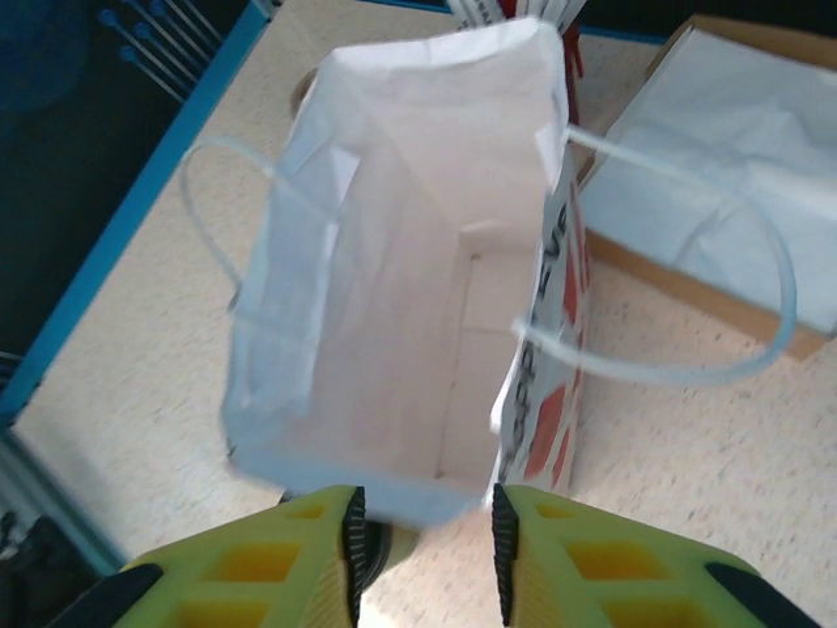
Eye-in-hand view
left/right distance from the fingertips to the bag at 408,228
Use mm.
left by 11 millimeters
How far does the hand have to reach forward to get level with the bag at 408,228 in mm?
284 millimeters
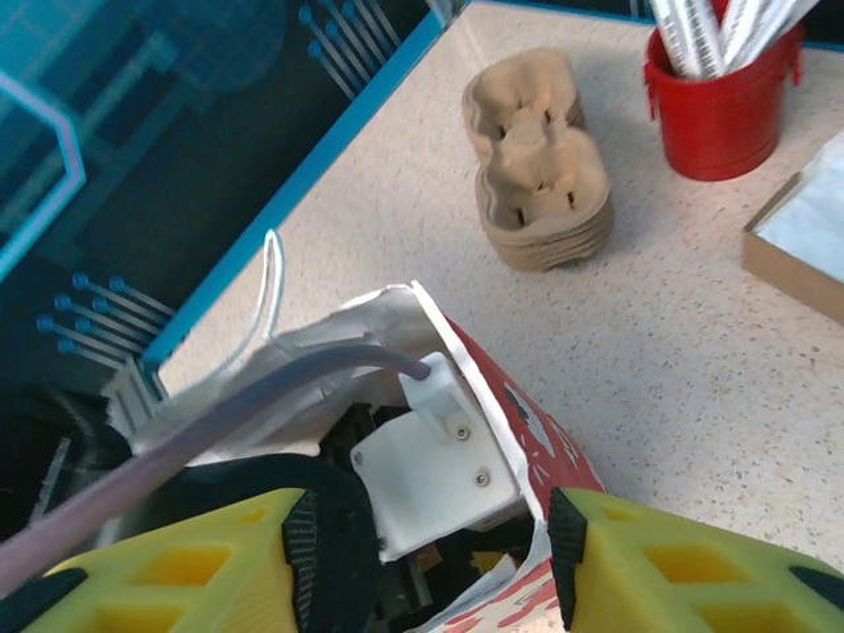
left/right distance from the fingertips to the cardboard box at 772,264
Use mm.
right by 250 millimeters
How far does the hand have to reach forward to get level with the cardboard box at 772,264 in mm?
284 millimeters
